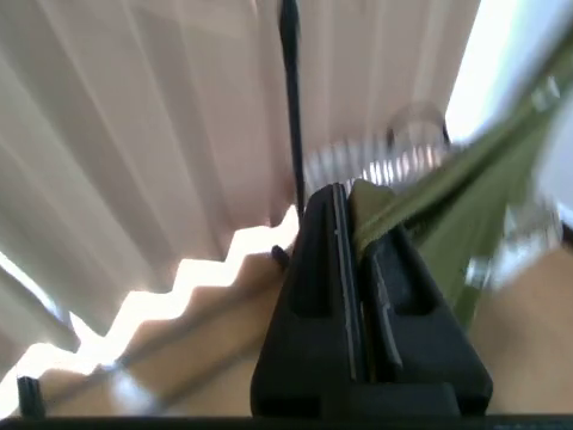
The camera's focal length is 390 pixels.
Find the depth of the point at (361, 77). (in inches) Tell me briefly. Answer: I'd say 40.8 in.
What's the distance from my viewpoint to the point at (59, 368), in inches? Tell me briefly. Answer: Close to 41.9 in.
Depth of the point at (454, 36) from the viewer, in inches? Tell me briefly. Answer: Looks like 45.2 in.
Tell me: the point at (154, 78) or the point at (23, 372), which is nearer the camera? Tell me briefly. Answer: The point at (154, 78).
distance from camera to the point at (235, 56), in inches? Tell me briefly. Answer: Maybe 31.9 in.
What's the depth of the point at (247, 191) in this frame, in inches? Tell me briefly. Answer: Looks like 42.7 in.
